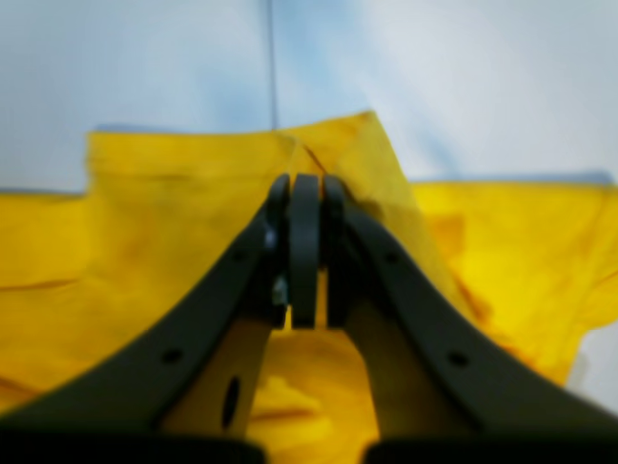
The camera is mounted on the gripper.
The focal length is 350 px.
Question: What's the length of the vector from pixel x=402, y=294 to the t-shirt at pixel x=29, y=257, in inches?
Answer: Approximately 7.2 in.

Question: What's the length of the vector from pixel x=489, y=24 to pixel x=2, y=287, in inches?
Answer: Approximately 10.0 in.

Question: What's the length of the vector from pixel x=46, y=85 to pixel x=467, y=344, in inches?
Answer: Approximately 8.8 in.

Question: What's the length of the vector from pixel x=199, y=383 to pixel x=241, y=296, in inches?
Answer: Approximately 0.8 in.

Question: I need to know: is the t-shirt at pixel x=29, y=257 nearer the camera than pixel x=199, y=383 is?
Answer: no

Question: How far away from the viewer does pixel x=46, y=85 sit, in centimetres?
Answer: It's 18.2 cm away.

